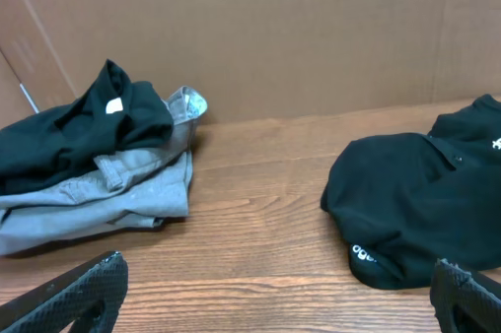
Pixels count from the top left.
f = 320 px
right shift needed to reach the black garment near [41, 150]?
No.
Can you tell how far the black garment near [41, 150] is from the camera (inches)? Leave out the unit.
14.3
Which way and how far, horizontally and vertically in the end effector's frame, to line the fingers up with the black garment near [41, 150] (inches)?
10.8 left, 3.2 down
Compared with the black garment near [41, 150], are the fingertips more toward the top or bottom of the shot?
Bottom.
